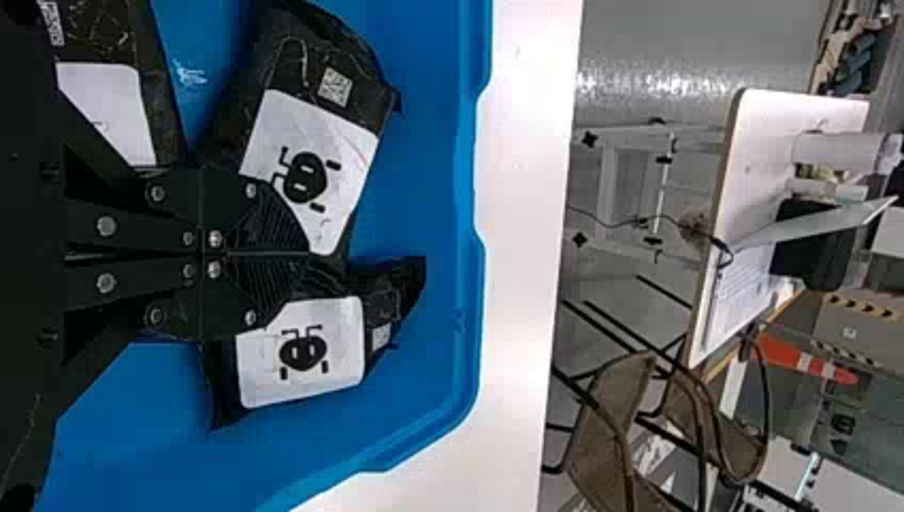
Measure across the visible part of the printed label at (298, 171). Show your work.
Actual size: about 5.4 cm
Edges: (247, 150), (357, 197)
Apparent size = sqrt((357 - 247)^2 + (197 - 150)^2) = 120 px
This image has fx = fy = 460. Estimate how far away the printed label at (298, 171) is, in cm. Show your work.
Distance from the camera = focal length * actual size / apparent size = 460 * 5.4 / 120 = 20.7 cm
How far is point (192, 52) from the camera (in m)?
0.208
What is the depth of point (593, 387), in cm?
134.2
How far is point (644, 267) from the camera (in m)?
2.465
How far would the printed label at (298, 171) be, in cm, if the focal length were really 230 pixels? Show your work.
Distance from the camera = focal length * actual size / apparent size = 230 * 5.4 / 120 = 10.3 cm
